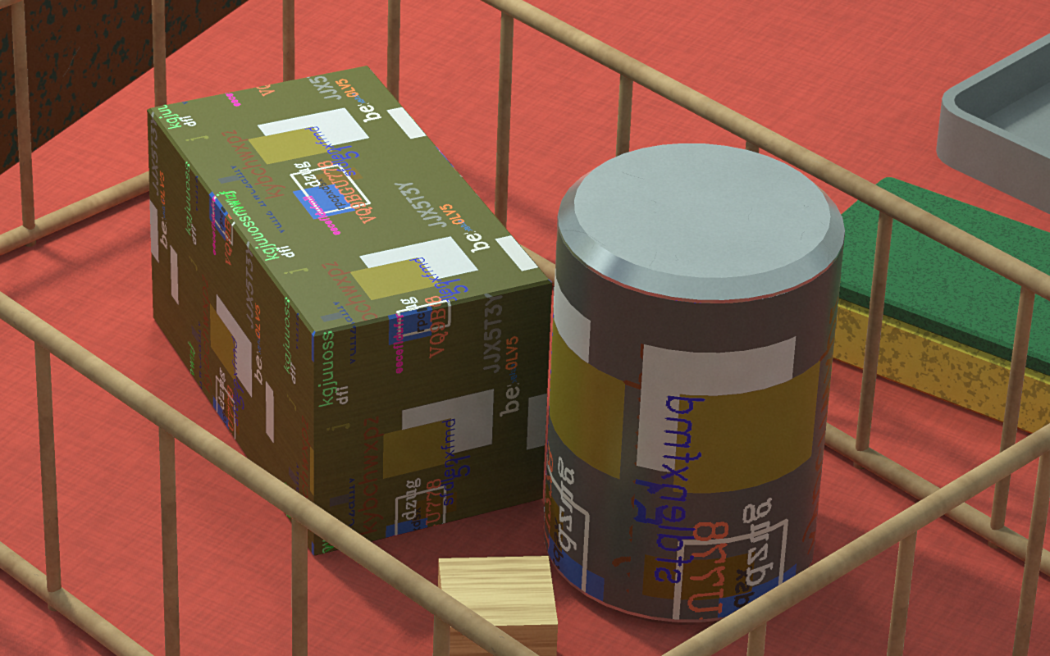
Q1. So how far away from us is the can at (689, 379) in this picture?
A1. roughly 90.2 centimeters

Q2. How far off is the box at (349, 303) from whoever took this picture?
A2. roughly 94.2 centimeters

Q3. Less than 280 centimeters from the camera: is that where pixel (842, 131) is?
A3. yes

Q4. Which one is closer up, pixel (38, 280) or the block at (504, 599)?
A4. the block at (504, 599)

